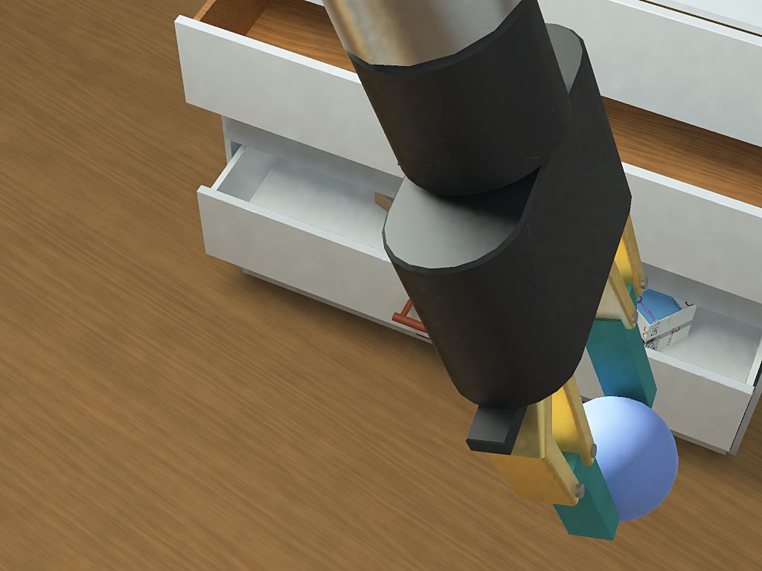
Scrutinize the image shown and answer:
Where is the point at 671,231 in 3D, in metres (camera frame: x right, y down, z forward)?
(0.301, -0.056, 1.451)

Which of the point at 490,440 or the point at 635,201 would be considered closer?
the point at 490,440

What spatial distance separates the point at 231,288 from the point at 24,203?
35.8 centimetres

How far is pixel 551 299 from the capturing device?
379 mm

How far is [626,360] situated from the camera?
484mm

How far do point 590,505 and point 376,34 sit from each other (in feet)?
0.64

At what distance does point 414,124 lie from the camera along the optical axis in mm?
353

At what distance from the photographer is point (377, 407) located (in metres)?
1.90

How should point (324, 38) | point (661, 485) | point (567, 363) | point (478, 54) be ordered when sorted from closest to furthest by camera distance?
point (478, 54)
point (567, 363)
point (661, 485)
point (324, 38)

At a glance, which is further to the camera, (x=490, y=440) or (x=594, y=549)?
(x=594, y=549)

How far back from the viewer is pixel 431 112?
347mm

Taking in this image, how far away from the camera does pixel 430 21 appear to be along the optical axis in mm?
326

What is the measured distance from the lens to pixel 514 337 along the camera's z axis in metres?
0.38

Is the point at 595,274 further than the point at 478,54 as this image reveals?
Yes

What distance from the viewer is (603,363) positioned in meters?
0.49

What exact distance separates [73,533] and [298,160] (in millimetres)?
554

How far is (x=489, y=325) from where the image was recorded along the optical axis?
371mm

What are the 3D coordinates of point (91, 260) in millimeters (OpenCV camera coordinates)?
(-423, -36, 2048)

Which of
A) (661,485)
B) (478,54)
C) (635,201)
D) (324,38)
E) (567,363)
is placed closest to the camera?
(478,54)

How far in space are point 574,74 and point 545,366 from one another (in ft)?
0.27

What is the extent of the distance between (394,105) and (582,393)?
1.41 meters

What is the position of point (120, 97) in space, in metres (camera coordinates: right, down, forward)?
(-0.417, -0.303, 2.249)

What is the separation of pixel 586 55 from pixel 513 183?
0.168ft
